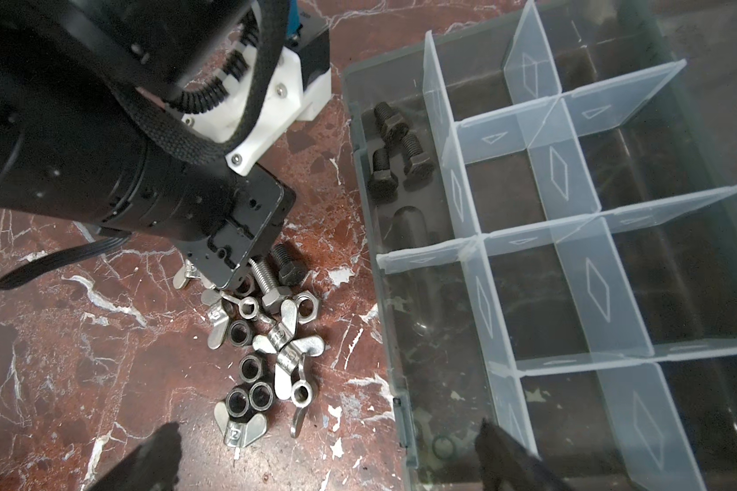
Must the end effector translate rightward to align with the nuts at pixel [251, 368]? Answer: nope
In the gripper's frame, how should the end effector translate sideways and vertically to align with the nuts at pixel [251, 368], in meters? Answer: To center the nuts at pixel [251, 368] on the tool axis, the gripper moves 0.059 meters left and 0.096 meters down.
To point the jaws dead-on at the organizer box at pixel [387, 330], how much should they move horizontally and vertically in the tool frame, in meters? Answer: The gripper should go 0.041 meters right and 0.031 meters down.
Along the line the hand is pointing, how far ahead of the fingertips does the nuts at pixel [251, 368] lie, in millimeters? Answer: 127 millimeters more.
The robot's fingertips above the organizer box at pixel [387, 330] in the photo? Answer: Nope.
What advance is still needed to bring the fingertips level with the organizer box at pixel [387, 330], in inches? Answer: 3.5 inches in the pointing direction.
